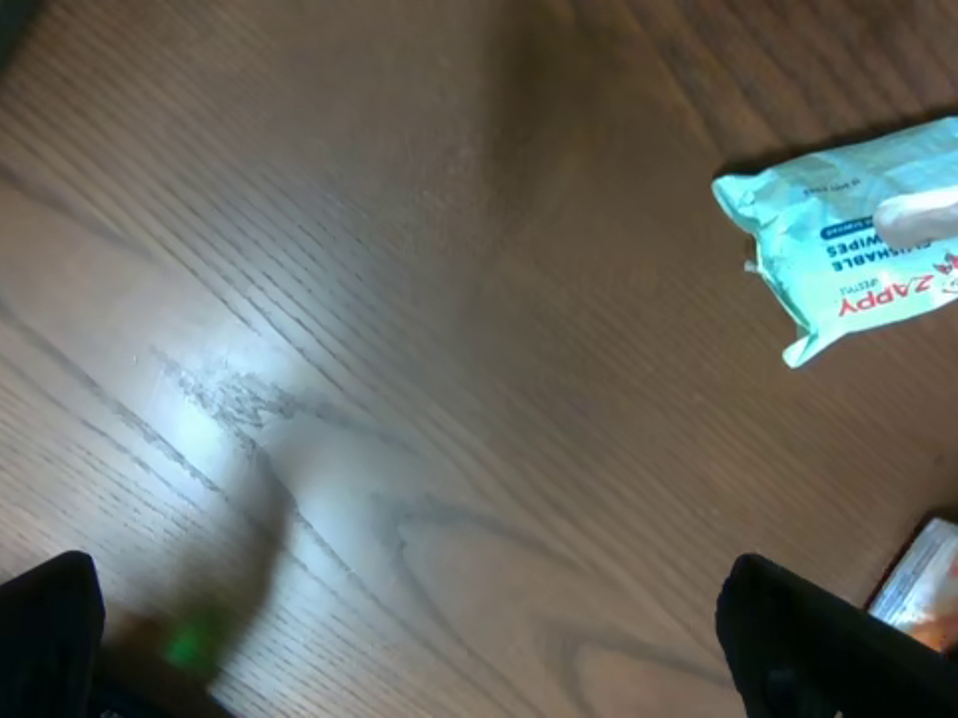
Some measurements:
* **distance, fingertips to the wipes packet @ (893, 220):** 9.7 inches
